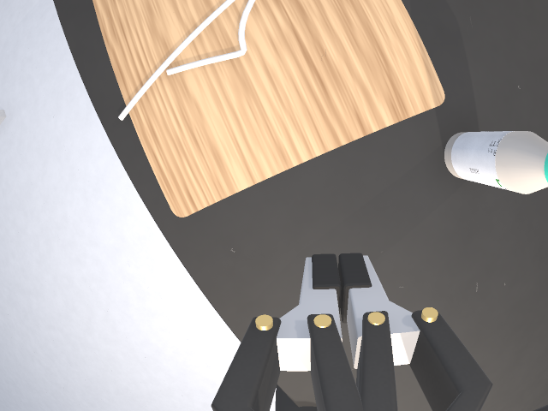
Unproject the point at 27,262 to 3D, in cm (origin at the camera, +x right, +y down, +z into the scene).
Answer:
(-138.9, 31.3, 130.0)

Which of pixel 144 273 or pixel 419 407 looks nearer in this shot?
pixel 419 407

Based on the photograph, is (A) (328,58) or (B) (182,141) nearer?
(A) (328,58)

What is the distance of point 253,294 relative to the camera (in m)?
0.318

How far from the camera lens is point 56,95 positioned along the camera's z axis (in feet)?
3.664

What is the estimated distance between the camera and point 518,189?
17.8cm

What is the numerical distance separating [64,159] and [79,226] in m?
0.317

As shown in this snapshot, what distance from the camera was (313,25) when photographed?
25.9 centimetres

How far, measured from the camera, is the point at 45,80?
1.104 meters

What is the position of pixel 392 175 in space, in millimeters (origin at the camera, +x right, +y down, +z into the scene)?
(118, -30, 285)

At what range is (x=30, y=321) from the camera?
1389 millimetres

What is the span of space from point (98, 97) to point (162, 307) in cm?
120.8

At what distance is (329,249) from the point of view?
0.303 m

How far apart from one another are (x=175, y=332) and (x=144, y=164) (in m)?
1.252

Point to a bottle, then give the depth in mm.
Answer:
(512,161), 171 mm

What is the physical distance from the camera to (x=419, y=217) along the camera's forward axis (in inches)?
11.50

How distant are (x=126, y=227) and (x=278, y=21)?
3.900 ft
